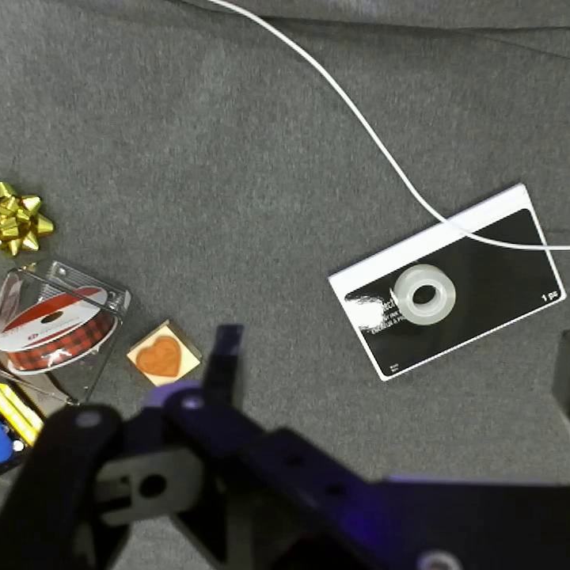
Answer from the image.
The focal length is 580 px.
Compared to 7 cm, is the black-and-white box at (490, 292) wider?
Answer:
Yep.
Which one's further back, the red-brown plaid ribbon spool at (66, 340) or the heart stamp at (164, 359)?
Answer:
The heart stamp.
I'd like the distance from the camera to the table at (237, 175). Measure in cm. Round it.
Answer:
Approx. 52 cm.
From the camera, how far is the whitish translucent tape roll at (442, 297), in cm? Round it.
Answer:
Approx. 54 cm.
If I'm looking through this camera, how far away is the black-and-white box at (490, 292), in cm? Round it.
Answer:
Approx. 55 cm.
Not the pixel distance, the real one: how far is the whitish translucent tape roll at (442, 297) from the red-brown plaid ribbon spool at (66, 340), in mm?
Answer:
Approx. 329 mm.
